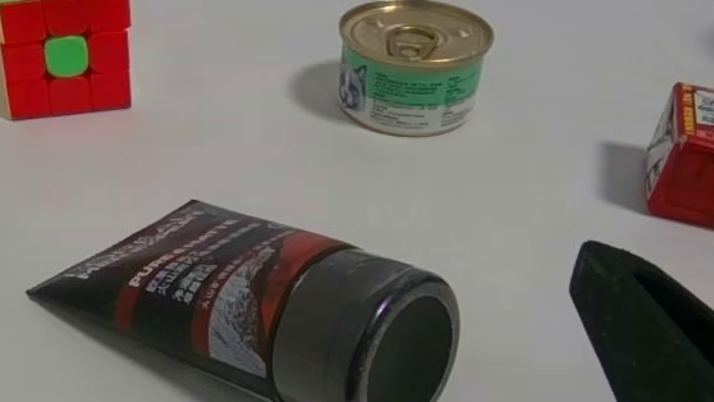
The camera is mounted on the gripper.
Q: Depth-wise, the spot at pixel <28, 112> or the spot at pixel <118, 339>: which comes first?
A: The spot at pixel <118, 339>.
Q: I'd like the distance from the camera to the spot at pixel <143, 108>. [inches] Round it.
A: Roughly 15 inches.
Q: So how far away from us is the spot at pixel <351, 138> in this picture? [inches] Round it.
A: Roughly 14 inches.
